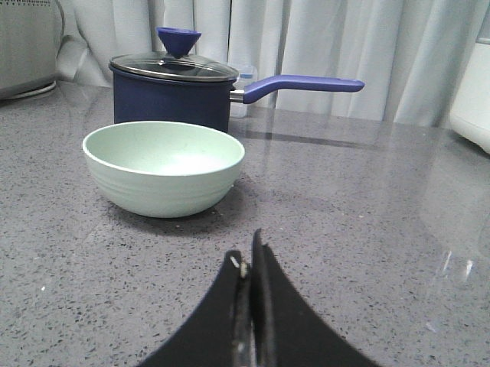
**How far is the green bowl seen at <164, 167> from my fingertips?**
The separation between the fingertips and the green bowl seen at <164, 167> measures 282 millimeters.

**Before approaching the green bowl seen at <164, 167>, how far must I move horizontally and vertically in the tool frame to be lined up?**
The alignment correction needed for the green bowl seen at <164, 167> in the end effector's frame is 85 millimeters to the left and 56 millimeters down.

